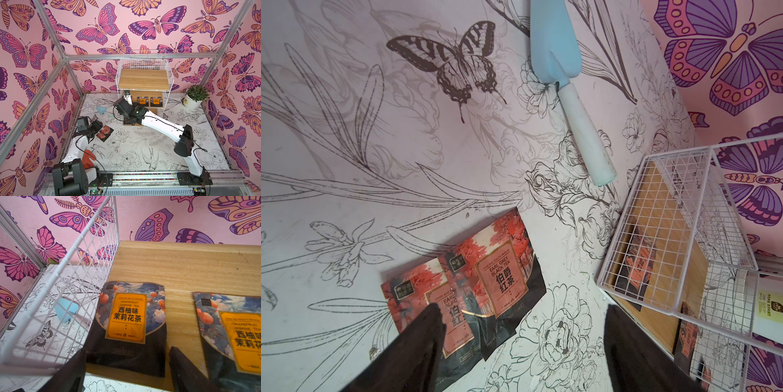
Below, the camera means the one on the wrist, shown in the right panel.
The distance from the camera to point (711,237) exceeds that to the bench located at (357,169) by 0.344 m.
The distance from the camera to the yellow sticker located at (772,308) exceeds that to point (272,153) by 0.385 m.
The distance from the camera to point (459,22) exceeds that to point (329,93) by 0.043 m.
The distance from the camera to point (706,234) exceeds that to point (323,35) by 0.335 m.
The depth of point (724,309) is 0.518 m.
